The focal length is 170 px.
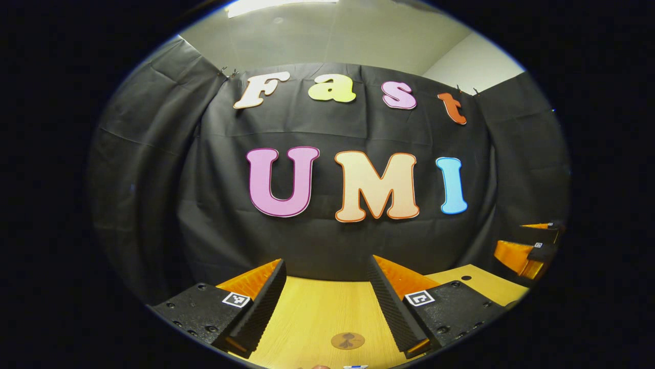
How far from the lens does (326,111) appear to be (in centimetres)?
73.2

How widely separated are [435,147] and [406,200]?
1.147 ft

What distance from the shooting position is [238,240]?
2.118 feet

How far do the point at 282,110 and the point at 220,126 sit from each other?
0.372 m

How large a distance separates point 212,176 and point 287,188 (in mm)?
406

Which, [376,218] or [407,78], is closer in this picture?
[376,218]

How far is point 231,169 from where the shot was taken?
66.4 centimetres

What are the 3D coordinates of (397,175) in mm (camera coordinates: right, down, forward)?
(293, -55, 627)

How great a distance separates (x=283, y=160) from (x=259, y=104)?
0.462 m

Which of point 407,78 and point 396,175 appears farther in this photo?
point 407,78

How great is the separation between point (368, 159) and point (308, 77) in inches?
29.07

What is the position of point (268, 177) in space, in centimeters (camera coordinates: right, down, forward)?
(-24.5, -4.7, 65.7)

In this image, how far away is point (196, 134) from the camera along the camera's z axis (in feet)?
2.264

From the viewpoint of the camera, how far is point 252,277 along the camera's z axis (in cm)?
10.1

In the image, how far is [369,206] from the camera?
0.621 m

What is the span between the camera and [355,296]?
0.451 metres

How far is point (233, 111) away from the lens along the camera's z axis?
0.757 m

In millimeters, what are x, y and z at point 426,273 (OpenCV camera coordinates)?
(448, 442, 539)

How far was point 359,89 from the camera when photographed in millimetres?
766

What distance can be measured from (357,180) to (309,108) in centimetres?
48.3
